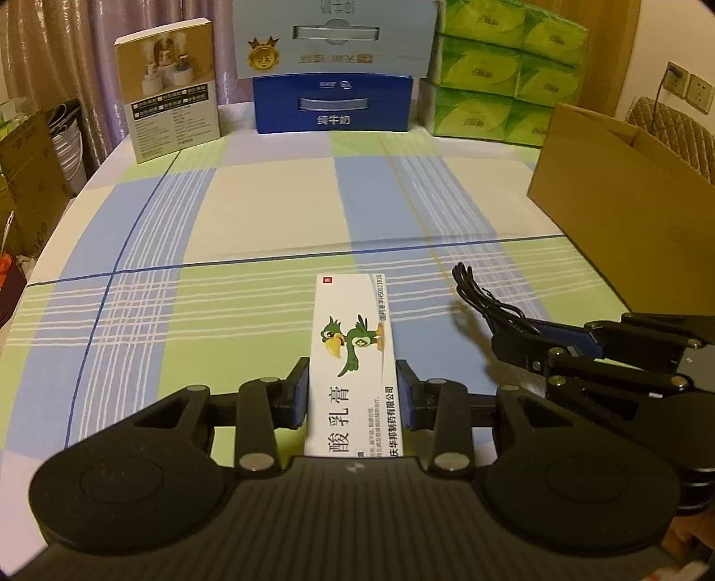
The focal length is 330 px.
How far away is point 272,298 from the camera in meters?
0.237

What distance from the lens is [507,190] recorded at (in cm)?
37.0

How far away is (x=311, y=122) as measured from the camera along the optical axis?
437mm

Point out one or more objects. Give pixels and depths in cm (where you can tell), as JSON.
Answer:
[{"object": "cable", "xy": [478, 297]}, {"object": "open brown cardboard box", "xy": [626, 215], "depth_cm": 22.7}, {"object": "product carton", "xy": [172, 94], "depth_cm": 33.9}, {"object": "white medicine box", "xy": [353, 358], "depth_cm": 14.3}]

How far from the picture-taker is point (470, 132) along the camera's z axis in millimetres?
463

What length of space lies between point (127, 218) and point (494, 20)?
0.539 meters

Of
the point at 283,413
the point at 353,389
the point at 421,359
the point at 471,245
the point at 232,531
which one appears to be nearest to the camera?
the point at 232,531

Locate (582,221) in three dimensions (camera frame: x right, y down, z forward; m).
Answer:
(0.240, -0.068, 0.287)

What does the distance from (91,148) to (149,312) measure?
4.719 feet

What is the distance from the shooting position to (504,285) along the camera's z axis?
26.0 centimetres

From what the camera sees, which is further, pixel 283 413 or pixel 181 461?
pixel 283 413

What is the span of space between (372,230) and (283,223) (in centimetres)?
8.2

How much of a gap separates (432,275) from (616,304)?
0.634 ft

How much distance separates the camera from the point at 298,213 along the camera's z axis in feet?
1.009

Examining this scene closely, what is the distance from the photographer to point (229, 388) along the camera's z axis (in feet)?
0.605

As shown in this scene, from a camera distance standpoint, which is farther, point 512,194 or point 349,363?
point 512,194

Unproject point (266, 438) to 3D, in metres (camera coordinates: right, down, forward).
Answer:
(-0.020, 0.035, 0.069)

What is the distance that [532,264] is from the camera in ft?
0.923
